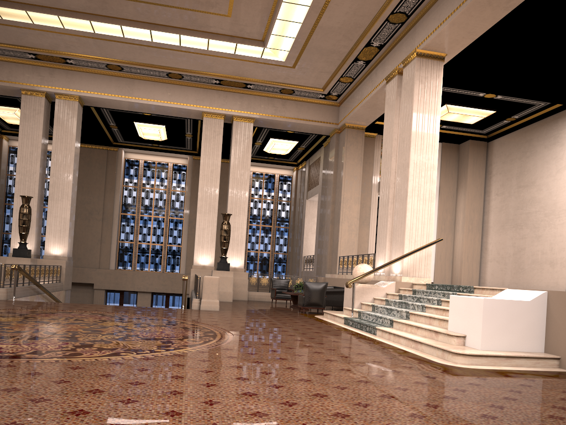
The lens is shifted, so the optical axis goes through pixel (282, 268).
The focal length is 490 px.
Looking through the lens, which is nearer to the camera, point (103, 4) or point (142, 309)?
point (142, 309)

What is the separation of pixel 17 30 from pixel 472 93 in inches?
511

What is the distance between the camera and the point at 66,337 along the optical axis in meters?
6.03

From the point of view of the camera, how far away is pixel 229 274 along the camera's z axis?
15.3 m

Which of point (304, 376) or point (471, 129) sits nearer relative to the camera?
point (304, 376)

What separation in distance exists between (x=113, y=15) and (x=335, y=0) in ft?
19.3

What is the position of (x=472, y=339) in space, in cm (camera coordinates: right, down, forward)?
(249, 93, 641)

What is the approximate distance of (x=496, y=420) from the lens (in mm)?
3478

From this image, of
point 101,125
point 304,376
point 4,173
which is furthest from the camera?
point 4,173

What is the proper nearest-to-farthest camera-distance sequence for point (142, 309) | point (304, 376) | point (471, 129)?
1. point (304, 376)
2. point (142, 309)
3. point (471, 129)

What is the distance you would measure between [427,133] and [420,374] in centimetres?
783

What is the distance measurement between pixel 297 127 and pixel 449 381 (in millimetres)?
14394

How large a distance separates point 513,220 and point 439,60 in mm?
7200

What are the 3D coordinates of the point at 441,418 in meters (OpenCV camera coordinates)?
(1.12, 1.06, 3.46)

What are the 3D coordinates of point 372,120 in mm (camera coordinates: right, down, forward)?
(3021, -4988, 16483)

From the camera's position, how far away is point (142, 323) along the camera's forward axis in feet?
26.5

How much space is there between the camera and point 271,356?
5.62m

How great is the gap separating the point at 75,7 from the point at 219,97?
5298 millimetres

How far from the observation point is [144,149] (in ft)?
74.4

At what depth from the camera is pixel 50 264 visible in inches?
612

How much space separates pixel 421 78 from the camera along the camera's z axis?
11.3 m

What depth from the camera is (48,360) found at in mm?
4593
